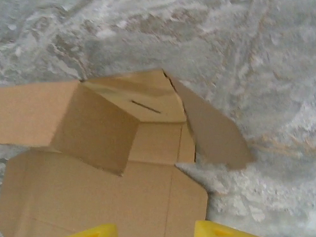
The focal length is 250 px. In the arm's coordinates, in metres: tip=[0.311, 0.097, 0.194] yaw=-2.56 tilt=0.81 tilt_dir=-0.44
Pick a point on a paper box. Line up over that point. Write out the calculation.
Paper box: at (108, 197)
Spot straight below the gripper: (244, 209)
Error right in the picture ≈ -0.173 m
Error up in the picture ≈ 0.014 m
Picture right, in the arm's axes = (cos(yaw), sin(yaw)) = (cos(-2.56), sin(-2.56)) = (-0.836, -0.549)
Picture up, in the arm's axes = (-sin(yaw), cos(yaw)) = (0.549, -0.836)
Move = error right × picture right + error up × picture up = -0.173 × (-0.836, -0.549) + 0.014 × (0.549, -0.836) = (0.152, 0.083) m
Target = tip + move = (0.311, 0.097) + (0.152, 0.083) = (0.463, 0.180) m
Length of the move = √(0.152² + 0.083²) = 0.173 m
Lined up before the move (within 0.02 m)? 0.173 ≥ 0.02, so no
